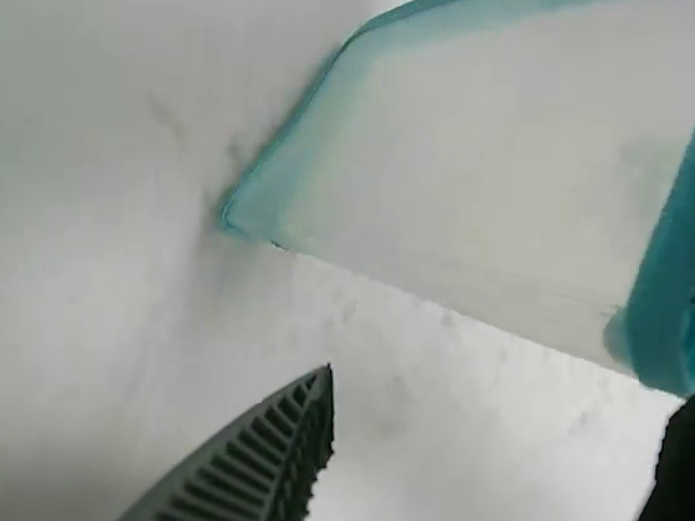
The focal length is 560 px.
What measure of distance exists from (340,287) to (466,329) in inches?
2.72

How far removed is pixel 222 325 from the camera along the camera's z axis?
0.907 feet

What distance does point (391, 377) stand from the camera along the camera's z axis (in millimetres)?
285

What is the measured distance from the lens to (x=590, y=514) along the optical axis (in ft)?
0.961

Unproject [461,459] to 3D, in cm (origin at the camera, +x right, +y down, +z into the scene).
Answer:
(5.8, 10.2, 28.7)

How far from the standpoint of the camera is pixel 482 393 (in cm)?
28.9

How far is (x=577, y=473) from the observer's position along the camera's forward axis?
293mm

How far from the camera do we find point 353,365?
0.927ft

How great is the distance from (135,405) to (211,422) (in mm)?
36

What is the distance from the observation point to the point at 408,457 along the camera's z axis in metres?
0.284

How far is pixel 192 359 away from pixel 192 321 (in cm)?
1.8

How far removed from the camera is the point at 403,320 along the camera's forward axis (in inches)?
11.28

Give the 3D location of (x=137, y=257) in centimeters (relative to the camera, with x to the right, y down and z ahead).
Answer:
(-10.1, -0.1, 27.3)

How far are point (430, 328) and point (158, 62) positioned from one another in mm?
189

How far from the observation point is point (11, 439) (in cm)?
26.3

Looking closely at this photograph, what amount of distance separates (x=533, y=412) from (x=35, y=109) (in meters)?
0.289

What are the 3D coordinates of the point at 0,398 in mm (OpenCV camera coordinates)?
(-160, 64, 263)

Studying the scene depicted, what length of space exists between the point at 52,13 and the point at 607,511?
0.377 m
